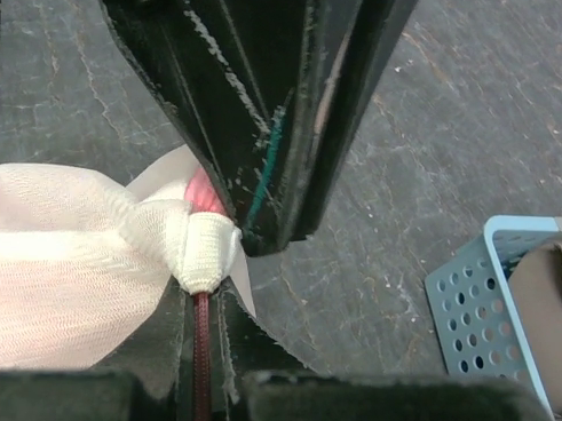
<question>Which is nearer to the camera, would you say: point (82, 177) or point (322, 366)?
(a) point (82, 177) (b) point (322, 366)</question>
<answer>a</answer>
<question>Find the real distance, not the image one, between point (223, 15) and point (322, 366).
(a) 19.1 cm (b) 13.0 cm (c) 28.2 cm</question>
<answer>c</answer>
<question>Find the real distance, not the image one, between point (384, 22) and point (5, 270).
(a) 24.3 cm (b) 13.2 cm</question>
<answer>b</answer>
